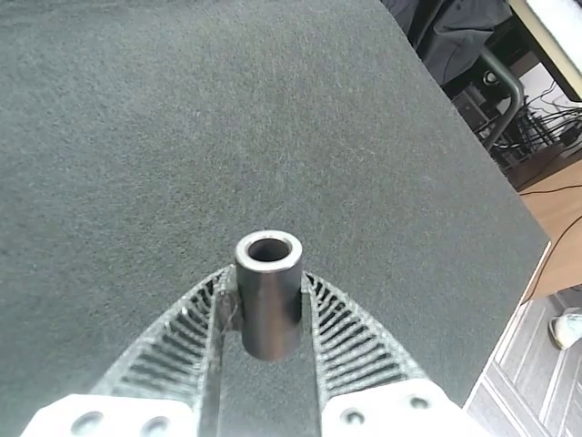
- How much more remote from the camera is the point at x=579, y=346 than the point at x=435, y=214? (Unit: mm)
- approximately 1482 millimeters
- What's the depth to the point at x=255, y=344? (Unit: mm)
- approximately 124 millimeters
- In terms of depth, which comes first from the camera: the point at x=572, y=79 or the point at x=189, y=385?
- the point at x=189, y=385
